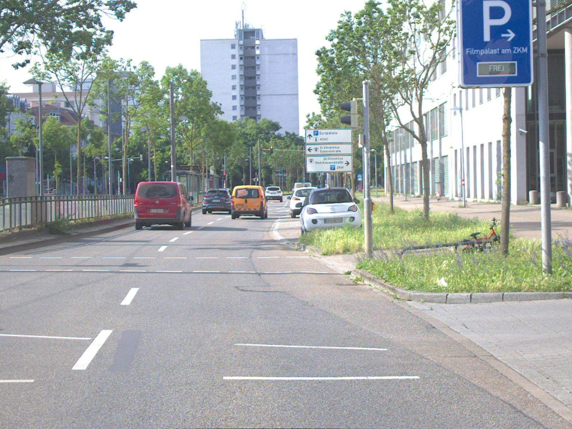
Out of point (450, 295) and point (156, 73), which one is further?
point (156, 73)

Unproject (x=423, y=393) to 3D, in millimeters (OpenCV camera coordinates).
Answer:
(1045, 1345, 9313)

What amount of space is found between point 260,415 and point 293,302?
877 cm

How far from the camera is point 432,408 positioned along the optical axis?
869 centimetres

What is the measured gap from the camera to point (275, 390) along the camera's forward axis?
9.53 meters

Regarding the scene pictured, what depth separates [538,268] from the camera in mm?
18916

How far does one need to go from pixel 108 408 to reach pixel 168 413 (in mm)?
564

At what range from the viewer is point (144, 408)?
8.68 metres

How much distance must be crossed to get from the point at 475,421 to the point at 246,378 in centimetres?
236

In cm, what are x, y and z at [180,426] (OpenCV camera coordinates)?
(-68, 136, 790)

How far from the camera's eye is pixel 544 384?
32.7 ft

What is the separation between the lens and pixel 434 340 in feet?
41.5

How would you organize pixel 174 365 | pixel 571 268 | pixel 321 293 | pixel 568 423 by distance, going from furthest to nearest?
1. pixel 321 293
2. pixel 571 268
3. pixel 174 365
4. pixel 568 423

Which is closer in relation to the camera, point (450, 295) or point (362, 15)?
point (450, 295)

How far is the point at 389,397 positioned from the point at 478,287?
8.01m

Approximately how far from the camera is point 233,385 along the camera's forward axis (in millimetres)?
9556

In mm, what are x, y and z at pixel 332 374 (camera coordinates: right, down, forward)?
(390, 1329, 10276)

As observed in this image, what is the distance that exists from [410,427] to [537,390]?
2.04m

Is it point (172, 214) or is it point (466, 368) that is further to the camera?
point (172, 214)

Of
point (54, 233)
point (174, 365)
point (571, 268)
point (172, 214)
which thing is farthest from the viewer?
point (172, 214)

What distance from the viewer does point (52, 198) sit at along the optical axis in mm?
37259

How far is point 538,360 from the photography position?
11241 mm

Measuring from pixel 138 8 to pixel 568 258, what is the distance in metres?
18.2
